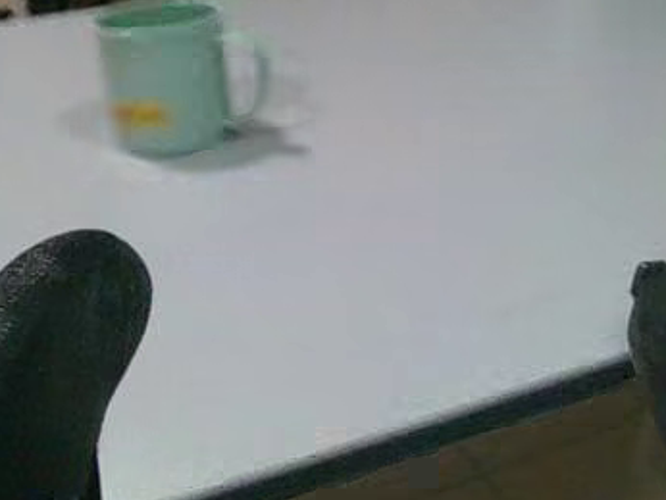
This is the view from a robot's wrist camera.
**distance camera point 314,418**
26.5 cm

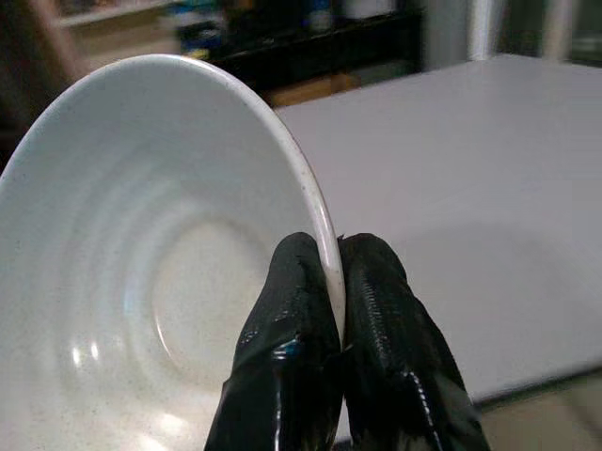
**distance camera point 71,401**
14.6 cm

